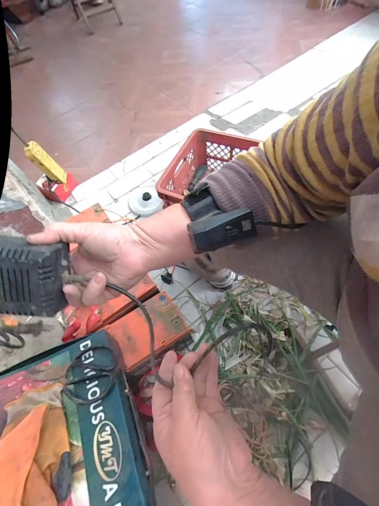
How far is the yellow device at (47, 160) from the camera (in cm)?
79.7
